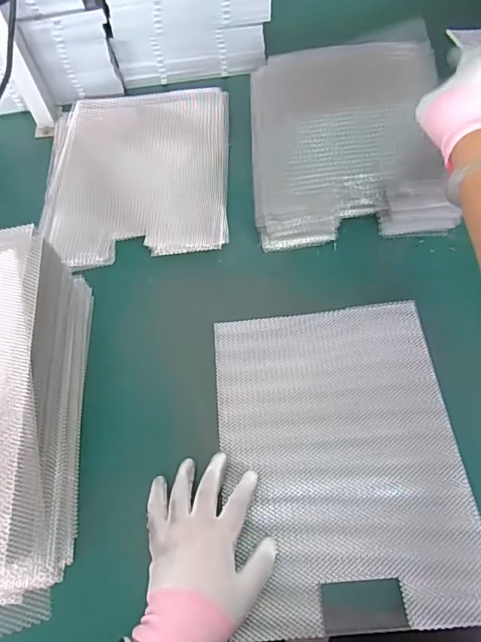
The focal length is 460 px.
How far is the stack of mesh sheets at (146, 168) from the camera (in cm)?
69.9
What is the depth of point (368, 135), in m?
0.632
